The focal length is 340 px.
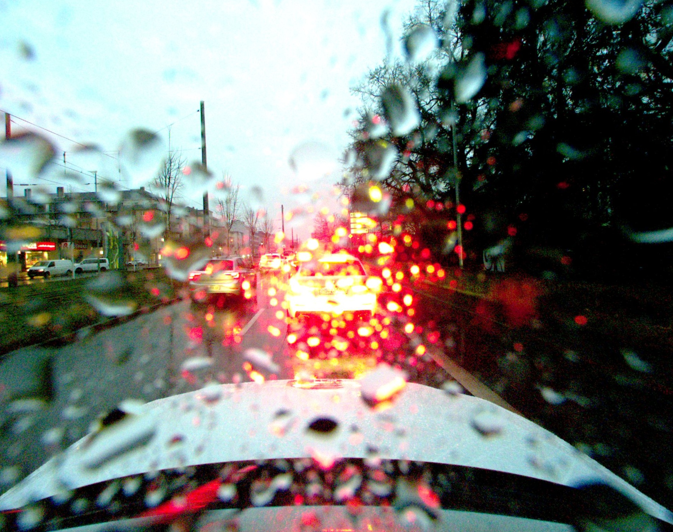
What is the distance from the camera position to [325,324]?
6.42 metres

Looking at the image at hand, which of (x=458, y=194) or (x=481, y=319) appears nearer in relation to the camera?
(x=481, y=319)

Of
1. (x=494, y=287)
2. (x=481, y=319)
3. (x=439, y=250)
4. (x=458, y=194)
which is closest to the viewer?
(x=481, y=319)

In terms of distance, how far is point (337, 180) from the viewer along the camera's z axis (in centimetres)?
3529

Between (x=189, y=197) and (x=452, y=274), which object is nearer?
(x=452, y=274)

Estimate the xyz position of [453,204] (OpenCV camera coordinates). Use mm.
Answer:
(4916, -2594, 14895)

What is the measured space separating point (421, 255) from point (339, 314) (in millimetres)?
13455

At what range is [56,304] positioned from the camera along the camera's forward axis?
1000 cm

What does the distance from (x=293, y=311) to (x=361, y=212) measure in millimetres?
30433

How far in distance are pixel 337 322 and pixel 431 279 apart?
821 centimetres

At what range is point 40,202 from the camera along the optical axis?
29060mm

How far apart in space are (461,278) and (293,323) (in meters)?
6.60

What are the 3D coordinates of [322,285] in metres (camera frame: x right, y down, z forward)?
(-0.28, 0.36, 6.48)

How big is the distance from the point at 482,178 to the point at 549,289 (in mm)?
5282

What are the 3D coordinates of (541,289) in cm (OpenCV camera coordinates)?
(410, 45, 731)

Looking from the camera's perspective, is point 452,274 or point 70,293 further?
point 70,293

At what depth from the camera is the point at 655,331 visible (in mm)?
5031

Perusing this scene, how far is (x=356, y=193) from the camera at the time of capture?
100 feet

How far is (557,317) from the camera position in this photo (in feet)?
22.6

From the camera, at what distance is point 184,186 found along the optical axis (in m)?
14.0

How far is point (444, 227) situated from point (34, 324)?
1526 centimetres

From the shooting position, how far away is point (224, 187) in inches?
935

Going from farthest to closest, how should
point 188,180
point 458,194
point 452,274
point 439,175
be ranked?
1. point 439,175
2. point 188,180
3. point 458,194
4. point 452,274
